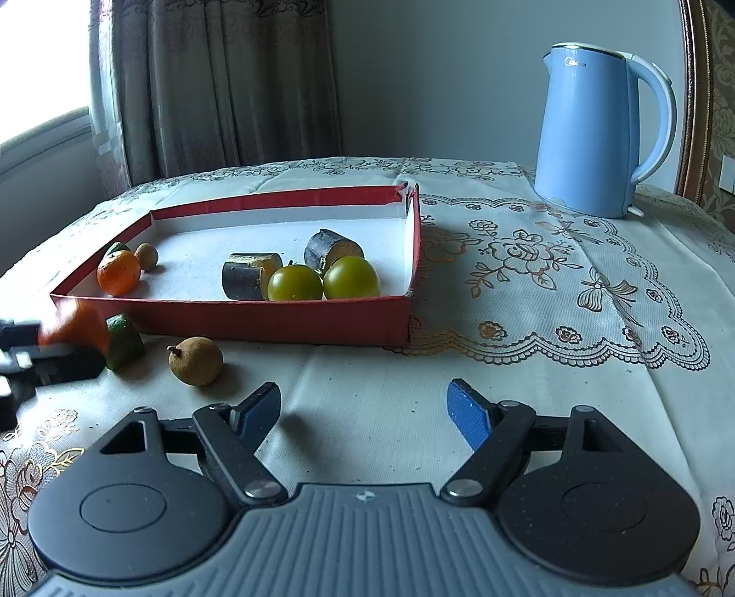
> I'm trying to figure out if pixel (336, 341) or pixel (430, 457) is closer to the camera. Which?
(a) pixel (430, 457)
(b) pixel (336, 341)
a
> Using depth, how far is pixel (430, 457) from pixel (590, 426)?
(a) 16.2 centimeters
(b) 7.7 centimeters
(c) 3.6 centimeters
b
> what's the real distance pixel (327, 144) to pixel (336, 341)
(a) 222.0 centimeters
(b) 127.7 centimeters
b
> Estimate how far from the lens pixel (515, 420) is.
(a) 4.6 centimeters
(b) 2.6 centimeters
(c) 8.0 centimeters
c
